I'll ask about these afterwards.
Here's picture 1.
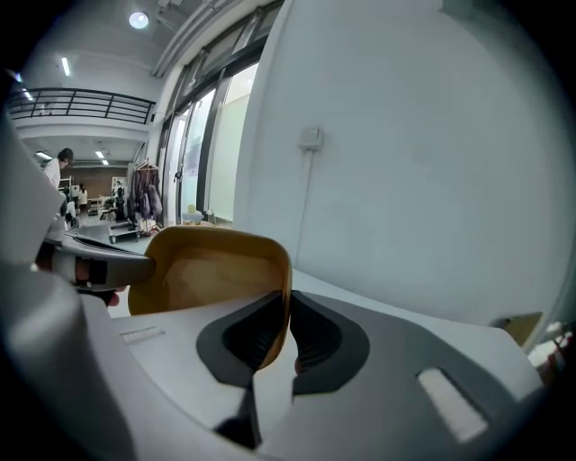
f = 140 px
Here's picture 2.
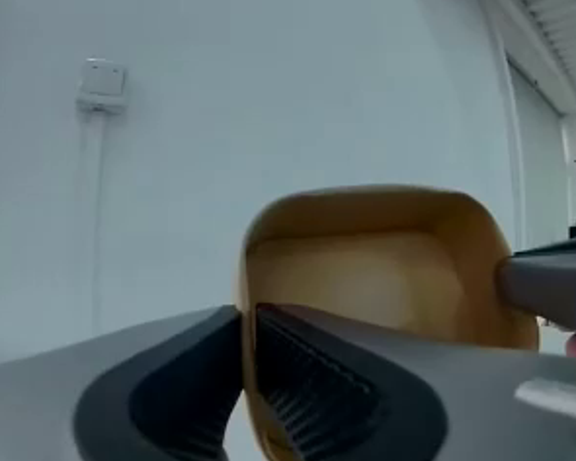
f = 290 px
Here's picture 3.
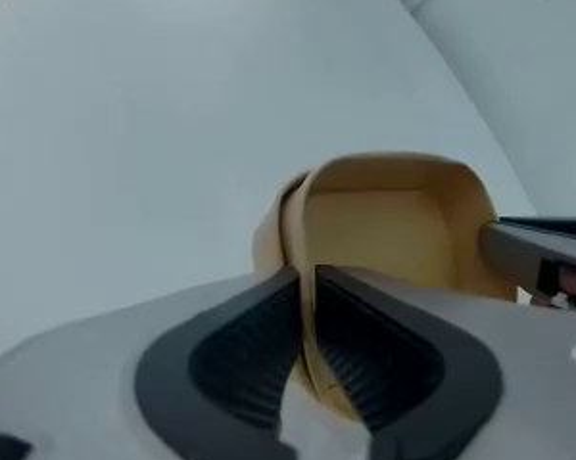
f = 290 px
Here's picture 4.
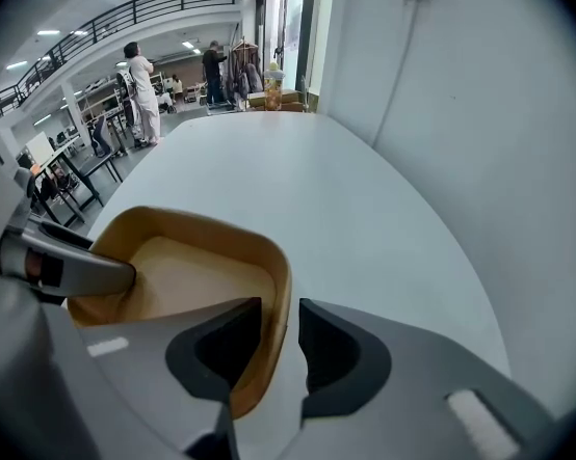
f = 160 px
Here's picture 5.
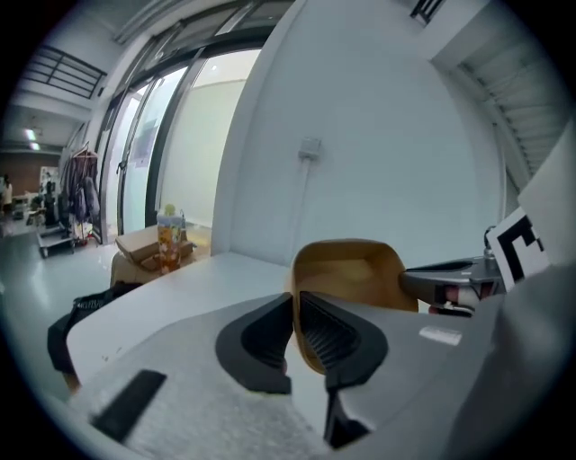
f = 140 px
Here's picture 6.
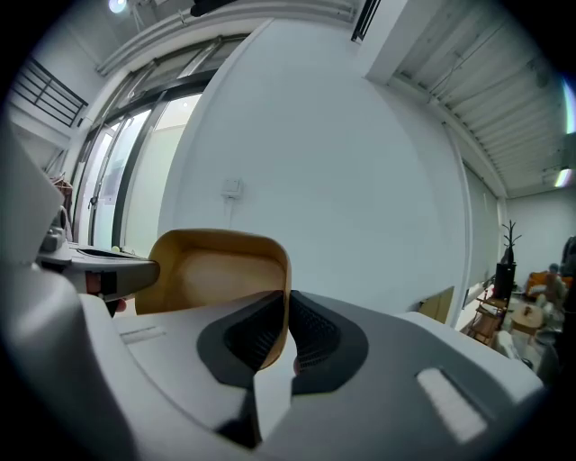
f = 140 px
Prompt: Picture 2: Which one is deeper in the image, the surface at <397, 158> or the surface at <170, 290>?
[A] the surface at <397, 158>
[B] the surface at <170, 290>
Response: [A] the surface at <397, 158>

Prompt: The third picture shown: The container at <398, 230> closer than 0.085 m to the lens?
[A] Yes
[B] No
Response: [B] No

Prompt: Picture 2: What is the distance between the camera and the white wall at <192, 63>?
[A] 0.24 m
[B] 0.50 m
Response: [B] 0.50 m

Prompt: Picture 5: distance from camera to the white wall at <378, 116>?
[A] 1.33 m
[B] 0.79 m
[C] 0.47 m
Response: [C] 0.47 m

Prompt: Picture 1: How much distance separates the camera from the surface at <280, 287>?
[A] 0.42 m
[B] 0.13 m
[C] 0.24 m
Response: [B] 0.13 m

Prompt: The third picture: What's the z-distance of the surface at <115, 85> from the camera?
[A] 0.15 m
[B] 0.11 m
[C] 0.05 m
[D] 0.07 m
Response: [A] 0.15 m

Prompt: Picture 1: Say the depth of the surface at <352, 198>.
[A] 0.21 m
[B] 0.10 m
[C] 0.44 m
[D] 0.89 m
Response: [C] 0.44 m

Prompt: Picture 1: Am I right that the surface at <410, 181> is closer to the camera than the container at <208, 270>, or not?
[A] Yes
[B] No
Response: [B] No

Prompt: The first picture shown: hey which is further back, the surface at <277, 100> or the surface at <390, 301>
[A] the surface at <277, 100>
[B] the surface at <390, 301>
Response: [A] the surface at <277, 100>

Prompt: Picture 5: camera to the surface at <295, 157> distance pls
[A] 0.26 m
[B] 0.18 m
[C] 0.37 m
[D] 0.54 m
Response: [D] 0.54 m

